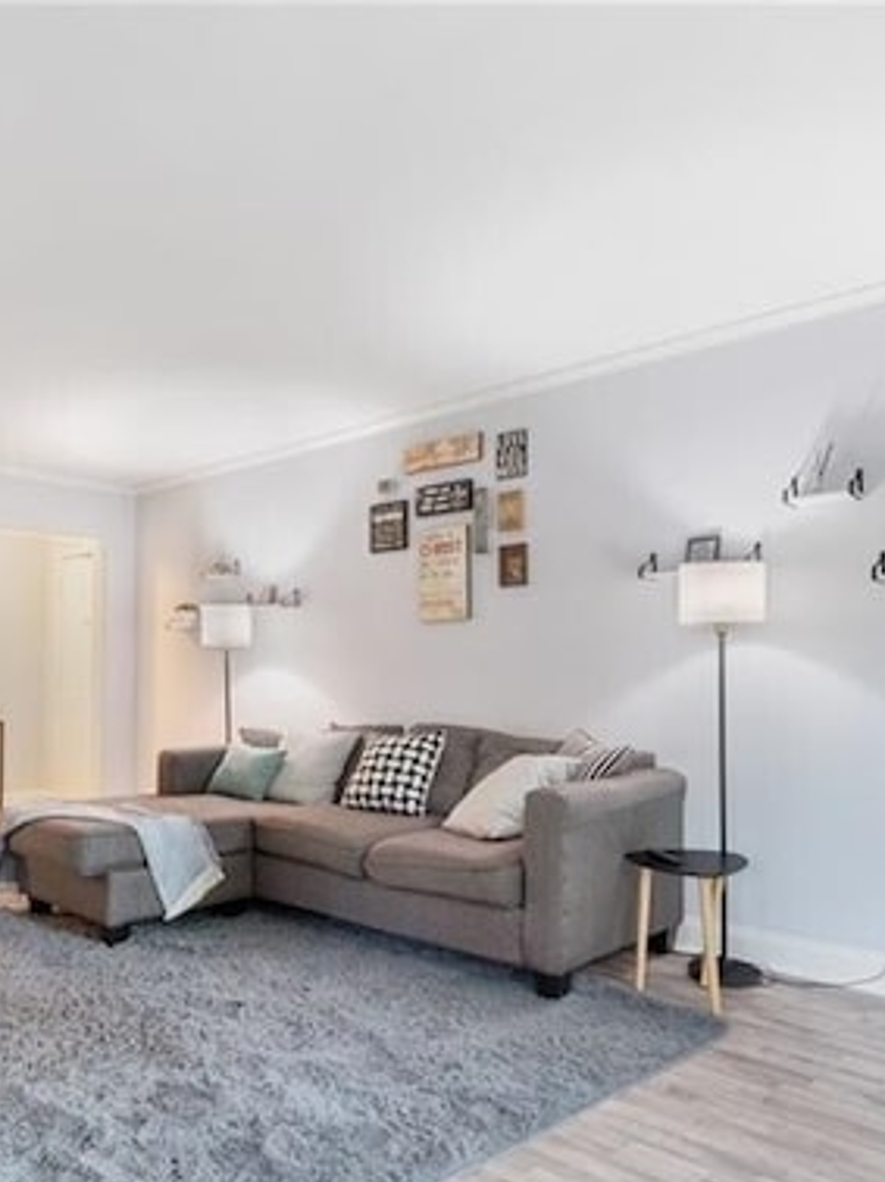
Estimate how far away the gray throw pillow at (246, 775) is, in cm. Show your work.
Opposite edges: (207, 791), (285, 751)
Real size ~ 42.9 cm
Size in pixels = sqrt((285 - 207)**2 + (791 - 751)**2) = 88 px
Focal length ~ 960 px
Depth = focal length * real size / size in pixels = 960 * 42.9 / 88 = 468.0 cm
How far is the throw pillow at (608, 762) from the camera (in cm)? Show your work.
Opposite edges: (575, 768), (635, 756)
Real size ~ 22.6 cm
Size in pixels = sqrt((635 - 575)**2 + (768 - 756)**2) = 61 px
Depth = focal length * real size / size in pixels = 960 * 22.6 / 61 = 355.7 cm
